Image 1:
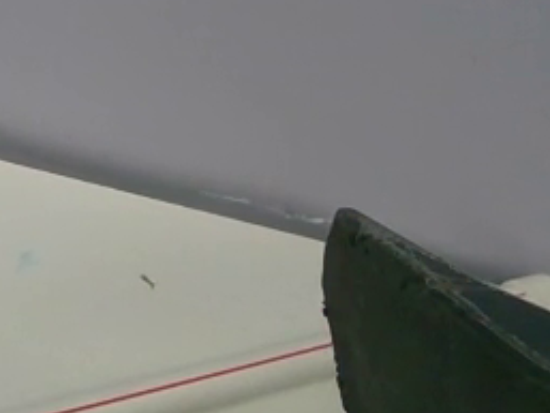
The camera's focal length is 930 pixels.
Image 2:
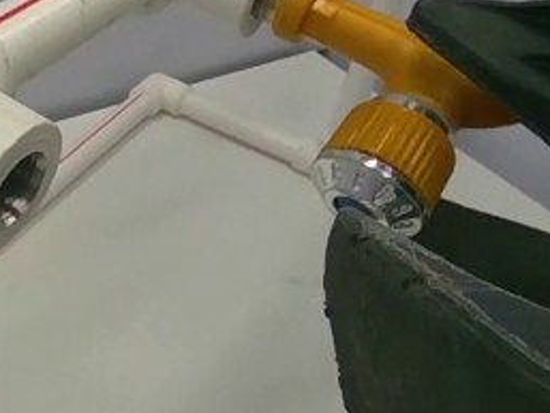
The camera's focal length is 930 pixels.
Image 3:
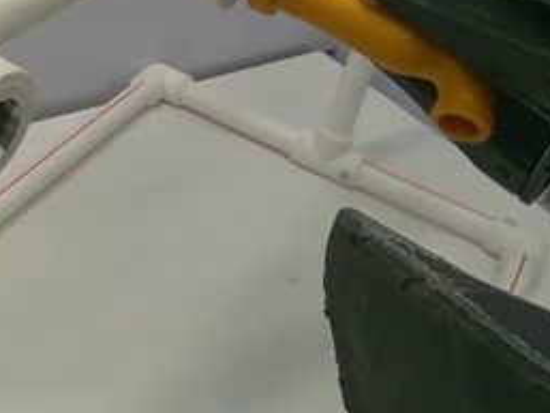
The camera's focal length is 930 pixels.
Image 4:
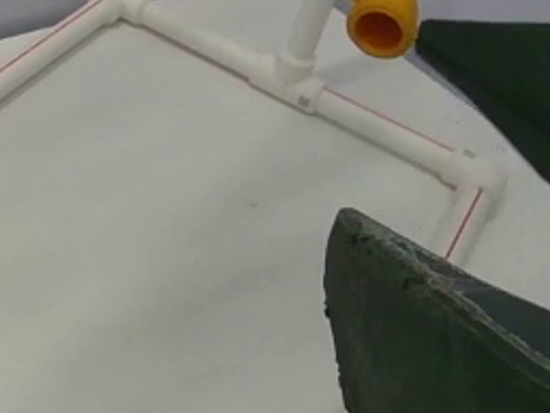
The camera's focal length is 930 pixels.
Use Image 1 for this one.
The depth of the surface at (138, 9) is 54 centimeters.
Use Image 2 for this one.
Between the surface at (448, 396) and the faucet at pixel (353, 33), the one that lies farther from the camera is the faucet at pixel (353, 33).
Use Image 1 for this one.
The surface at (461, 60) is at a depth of 60 centimeters.
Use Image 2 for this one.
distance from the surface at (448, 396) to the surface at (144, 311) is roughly 62 centimeters
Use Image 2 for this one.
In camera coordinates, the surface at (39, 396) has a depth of 62 centimeters.
